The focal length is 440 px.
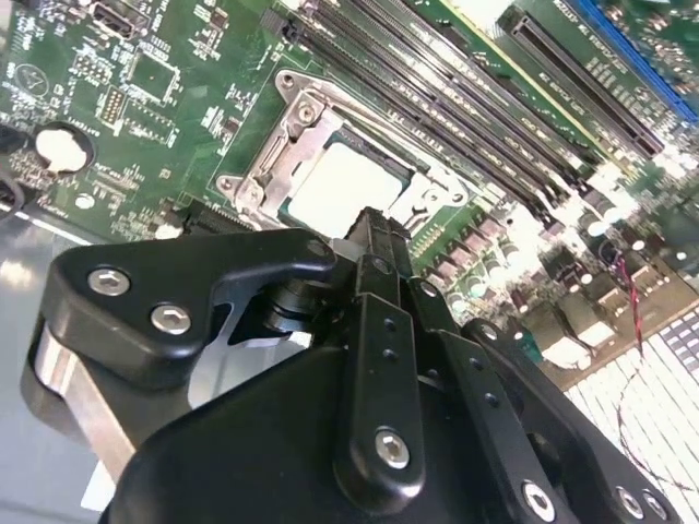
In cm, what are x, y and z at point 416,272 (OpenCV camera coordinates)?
(3.7, 0.7, 23.4)

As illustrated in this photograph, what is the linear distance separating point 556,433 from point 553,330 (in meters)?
0.161

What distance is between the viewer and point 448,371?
0.293 feet

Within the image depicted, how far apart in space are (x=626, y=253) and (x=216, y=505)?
241 millimetres

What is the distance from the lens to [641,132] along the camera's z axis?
180mm

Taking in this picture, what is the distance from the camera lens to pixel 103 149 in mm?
190

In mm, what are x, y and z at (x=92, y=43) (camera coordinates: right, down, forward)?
(-98, -83, 165)

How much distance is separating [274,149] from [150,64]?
5.8 centimetres

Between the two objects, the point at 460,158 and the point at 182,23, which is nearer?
the point at 182,23

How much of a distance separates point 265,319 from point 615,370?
0.203 meters

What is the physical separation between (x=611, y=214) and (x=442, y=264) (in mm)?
83

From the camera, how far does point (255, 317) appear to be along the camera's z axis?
0.105 metres

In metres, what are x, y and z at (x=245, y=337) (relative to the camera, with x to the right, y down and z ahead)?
(-0.024, 0.018, 0.101)

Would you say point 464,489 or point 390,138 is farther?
point 390,138

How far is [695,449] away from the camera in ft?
0.590

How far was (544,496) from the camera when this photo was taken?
65 mm

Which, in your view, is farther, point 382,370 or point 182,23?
point 182,23

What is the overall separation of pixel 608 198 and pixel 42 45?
0.834ft

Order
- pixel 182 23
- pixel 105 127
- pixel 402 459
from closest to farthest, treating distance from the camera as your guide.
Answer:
1. pixel 402 459
2. pixel 182 23
3. pixel 105 127

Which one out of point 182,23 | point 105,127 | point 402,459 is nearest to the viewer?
point 402,459

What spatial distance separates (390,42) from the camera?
6.44 inches

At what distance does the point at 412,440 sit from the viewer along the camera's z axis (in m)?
0.065

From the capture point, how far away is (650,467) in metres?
0.192
